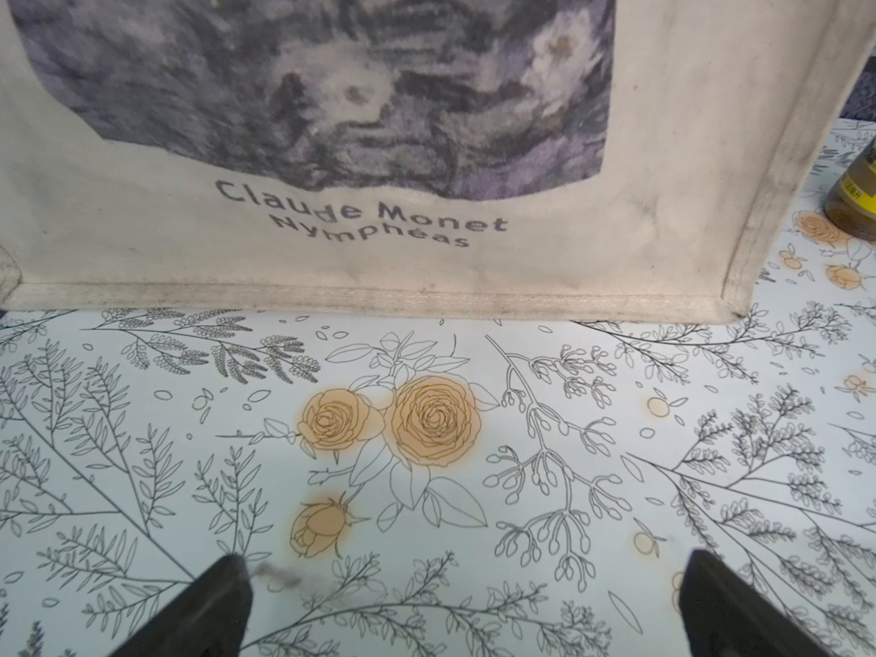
**Does the cream tote bag near (x=367, y=257) lie to the right of the claw here? True or false?**
False

**Gripper should approach the cream tote bag near (x=367, y=257). Up or down in the image?**
Up

**If the gripper were moved 10 in forward, would its fingertips stop short of the cream tote bag near (x=367, y=257)? True or false?**
False

